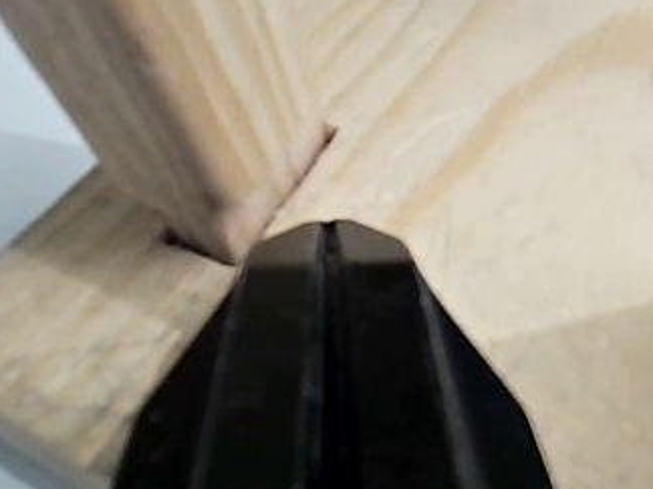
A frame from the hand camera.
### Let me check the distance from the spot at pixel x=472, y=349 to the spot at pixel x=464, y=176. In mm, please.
51

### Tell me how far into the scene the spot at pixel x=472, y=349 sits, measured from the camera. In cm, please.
7.0

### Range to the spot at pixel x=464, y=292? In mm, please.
100

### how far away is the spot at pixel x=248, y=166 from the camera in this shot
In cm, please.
9.2

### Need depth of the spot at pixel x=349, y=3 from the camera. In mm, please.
142

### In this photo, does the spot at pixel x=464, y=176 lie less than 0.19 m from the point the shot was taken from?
Yes.

